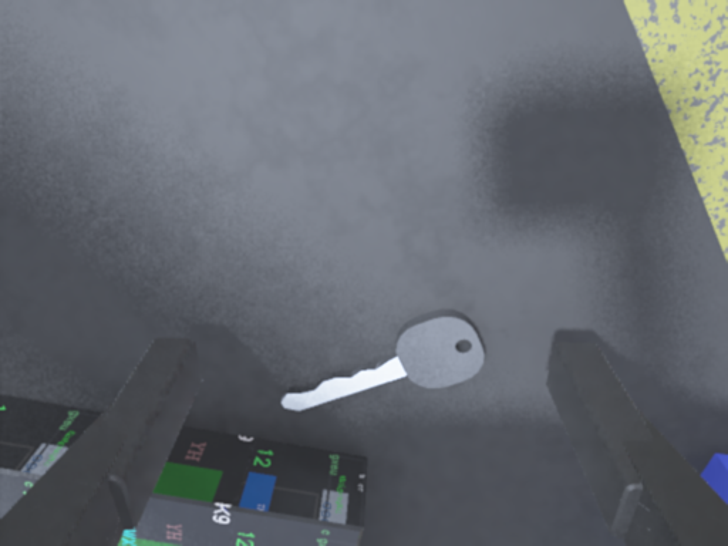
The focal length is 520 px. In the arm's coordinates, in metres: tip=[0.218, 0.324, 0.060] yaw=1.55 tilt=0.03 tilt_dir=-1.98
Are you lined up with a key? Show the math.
Key: at (413, 359)
Where the gripper would land: (374, 335)
Gap right in the image ≈ 0.009 m
Gap up in the image ≈ -0.004 m
Image right, in the arm's axes = (cos(yaw), sin(yaw)) = (cos(1.55), sin(1.55)) = (0.021, 1.000)
Image up, in the arm's axes = (-sin(yaw), cos(yaw)) = (-1.000, 0.021)
Move = gap right · image right + gap up · image up = 0.009 · (0.021, 1.000) + (-0.004) · (-1.000, 0.021) = (0.004, 0.009) m
Goal = tip + move = (0.218, 0.324) + (0.004, 0.009) = (0.222, 0.333) m
Distance to move = √(0.004² + 0.009²) = 0.010 m
Lined up (within 0.02 m)? 0.010 < 0.02, so yes
